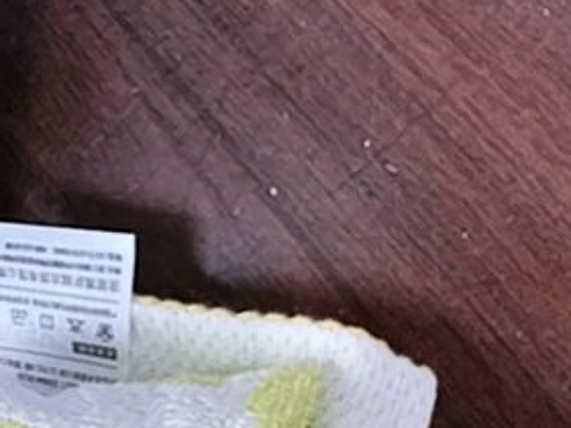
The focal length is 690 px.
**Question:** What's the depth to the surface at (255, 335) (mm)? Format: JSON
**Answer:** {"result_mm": 98}

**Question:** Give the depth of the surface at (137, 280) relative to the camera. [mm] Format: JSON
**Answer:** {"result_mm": 117}

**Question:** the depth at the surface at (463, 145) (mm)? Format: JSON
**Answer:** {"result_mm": 102}

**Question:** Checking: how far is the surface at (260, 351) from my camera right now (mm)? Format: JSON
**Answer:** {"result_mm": 97}

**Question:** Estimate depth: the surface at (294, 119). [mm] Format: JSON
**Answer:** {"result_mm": 110}

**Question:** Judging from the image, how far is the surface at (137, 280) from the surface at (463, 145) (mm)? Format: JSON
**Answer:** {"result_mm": 58}

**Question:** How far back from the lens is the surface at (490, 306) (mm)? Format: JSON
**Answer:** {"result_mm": 101}

